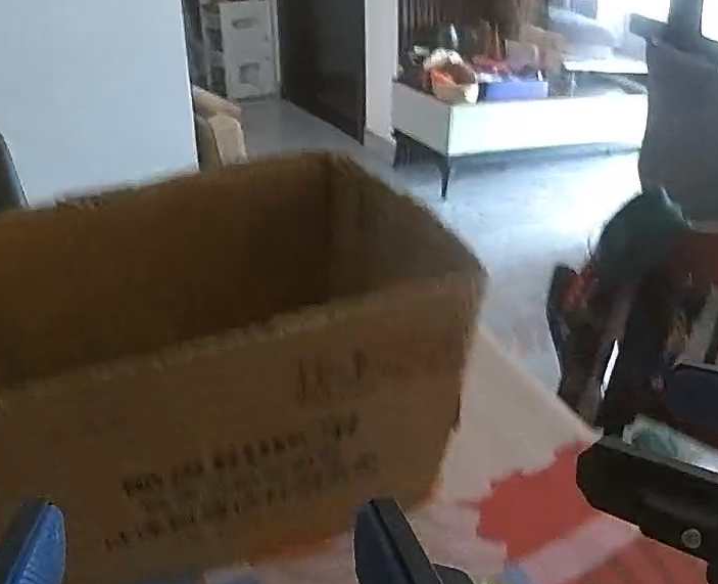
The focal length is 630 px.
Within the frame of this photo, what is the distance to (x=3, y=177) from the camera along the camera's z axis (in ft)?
1.970

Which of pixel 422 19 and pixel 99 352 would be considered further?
pixel 422 19

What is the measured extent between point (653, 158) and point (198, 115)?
1.129 meters

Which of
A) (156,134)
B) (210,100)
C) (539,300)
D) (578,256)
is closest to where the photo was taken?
(156,134)

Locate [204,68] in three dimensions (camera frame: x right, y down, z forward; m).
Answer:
(-0.898, -1.408, 3.656)

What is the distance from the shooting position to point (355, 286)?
373mm

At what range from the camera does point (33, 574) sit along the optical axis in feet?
0.273

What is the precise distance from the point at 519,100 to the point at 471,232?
61.0 centimetres

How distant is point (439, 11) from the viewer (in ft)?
8.006

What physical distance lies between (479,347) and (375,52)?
2.402 metres

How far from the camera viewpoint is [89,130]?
1.283 m

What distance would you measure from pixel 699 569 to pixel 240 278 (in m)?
0.325

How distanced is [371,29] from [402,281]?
252.8 centimetres

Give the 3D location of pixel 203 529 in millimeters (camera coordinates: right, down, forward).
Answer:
(-67, 106, 261)

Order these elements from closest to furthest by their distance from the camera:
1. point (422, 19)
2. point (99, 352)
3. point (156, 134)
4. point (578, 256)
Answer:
point (99, 352) → point (156, 134) → point (578, 256) → point (422, 19)

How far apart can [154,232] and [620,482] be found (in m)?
0.269

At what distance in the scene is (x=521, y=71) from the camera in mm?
2405

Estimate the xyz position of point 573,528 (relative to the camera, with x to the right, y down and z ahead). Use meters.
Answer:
(0.127, 0.127, 0.324)

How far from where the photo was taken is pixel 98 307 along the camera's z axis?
1.087ft

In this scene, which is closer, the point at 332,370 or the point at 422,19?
the point at 332,370

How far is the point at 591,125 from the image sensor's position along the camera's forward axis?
2.683 m

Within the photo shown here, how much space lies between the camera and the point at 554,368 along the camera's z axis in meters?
1.628
